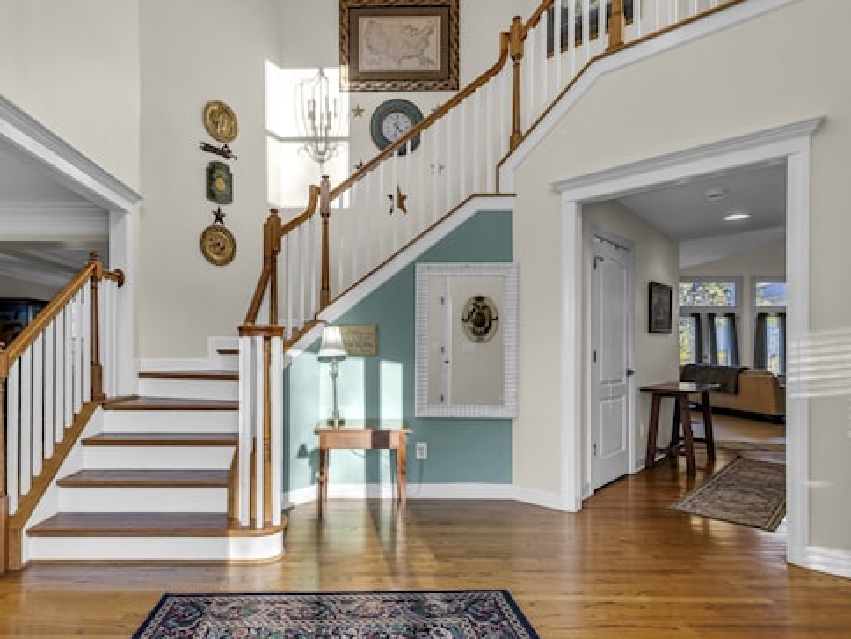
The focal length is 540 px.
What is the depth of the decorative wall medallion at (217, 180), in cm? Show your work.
Edges: (218, 161), (218, 205)
Physical size ≈ 39.9 cm
Size in pixels = 205 - 161 = 44 px
Depth = focal length · physical size / size in pixels = 540 · 39.9 / 44 = 489.7 cm
